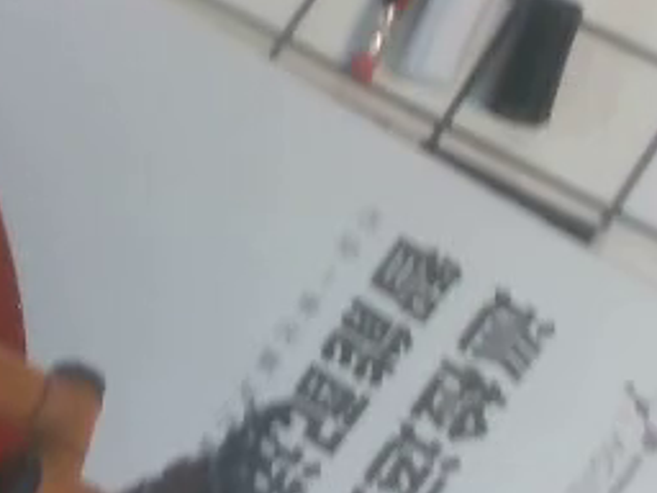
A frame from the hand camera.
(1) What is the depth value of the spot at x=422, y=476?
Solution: 37.3 cm
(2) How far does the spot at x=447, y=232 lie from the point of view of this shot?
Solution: 38.8 cm
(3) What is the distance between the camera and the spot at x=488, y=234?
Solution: 38.7 cm
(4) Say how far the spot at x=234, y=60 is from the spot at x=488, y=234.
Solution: 8.2 cm
